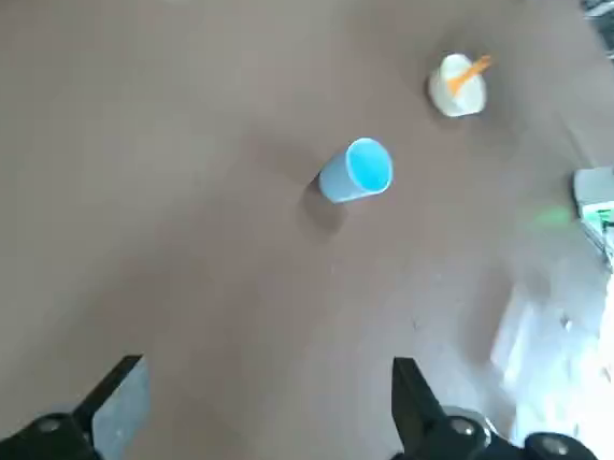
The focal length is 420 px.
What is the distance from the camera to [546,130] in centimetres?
106.0

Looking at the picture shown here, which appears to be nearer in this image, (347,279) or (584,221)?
(347,279)

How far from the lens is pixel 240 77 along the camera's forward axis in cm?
57.8

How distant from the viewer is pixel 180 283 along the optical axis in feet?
1.549

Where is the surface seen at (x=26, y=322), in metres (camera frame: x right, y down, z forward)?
(-0.265, 0.088, 0.383)

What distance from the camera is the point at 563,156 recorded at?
1081mm

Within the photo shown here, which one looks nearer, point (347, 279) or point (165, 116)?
point (165, 116)

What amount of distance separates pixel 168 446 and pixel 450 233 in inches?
22.23

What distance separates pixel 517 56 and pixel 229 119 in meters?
0.865

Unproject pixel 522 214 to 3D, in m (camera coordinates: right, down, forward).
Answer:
(0.464, -0.034, 0.910)

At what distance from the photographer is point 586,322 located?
37.84 inches

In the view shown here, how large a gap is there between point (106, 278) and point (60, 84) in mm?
220

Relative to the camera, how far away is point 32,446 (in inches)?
3.48

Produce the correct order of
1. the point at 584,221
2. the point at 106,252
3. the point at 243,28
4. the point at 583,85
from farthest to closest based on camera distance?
the point at 583,85, the point at 584,221, the point at 243,28, the point at 106,252

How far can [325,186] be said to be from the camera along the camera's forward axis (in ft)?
1.954

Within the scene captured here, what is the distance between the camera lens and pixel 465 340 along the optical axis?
28.27 inches

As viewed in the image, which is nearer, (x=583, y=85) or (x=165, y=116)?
(x=165, y=116)

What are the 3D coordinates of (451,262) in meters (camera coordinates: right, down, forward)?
(0.254, 0.058, 0.743)

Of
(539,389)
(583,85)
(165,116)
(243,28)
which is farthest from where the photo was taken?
(583,85)

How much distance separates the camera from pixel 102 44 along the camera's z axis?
48.0 centimetres

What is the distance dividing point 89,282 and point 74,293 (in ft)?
0.059

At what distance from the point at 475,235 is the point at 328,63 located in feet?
1.377

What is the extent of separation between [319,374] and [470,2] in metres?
0.925
